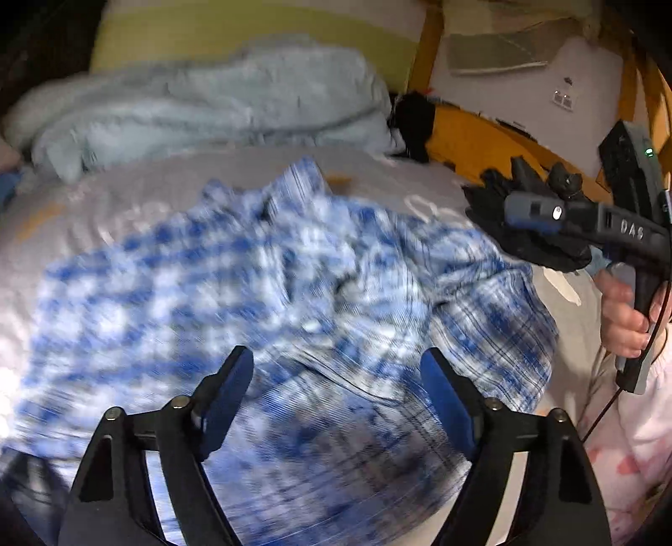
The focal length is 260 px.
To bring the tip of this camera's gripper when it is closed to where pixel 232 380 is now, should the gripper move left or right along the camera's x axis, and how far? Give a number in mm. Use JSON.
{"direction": "left", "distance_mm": 38}

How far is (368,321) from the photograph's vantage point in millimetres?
204

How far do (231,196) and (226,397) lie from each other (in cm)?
31.6

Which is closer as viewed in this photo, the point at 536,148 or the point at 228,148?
the point at 228,148

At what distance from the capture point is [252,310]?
21.3 centimetres

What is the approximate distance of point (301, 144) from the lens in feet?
2.064

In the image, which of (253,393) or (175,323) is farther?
(175,323)

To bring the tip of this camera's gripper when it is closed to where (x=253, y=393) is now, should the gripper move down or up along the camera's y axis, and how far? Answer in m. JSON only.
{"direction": "down", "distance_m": 0.033}

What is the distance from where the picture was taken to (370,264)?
0.236 metres

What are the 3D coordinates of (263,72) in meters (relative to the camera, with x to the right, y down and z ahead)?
(-0.191, -0.561, 0.507)

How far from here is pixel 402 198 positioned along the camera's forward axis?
46.8cm

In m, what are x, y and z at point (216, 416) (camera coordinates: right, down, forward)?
(-0.039, 0.044, 0.069)

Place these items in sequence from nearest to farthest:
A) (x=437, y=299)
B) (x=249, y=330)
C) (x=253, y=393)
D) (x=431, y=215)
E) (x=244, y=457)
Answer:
(x=244, y=457)
(x=253, y=393)
(x=249, y=330)
(x=437, y=299)
(x=431, y=215)

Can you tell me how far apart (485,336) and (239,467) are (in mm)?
226

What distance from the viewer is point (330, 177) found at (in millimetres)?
479

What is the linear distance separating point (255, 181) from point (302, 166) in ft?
0.432

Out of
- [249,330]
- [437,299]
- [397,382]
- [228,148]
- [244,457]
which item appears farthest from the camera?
[228,148]

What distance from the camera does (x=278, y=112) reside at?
20.69 inches

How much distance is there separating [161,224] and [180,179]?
0.201 meters

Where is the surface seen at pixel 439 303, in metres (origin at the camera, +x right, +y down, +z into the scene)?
(0.100, 0.021, 0.229)

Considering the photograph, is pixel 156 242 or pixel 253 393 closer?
pixel 253 393

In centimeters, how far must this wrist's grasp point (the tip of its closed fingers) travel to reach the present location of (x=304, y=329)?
7.9

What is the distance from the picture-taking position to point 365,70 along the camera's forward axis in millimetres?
557

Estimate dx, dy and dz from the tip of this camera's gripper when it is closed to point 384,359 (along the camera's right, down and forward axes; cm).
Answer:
(3.7, 2.3, 5.1)

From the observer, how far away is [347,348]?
0.188 meters

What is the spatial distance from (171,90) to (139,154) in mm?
217
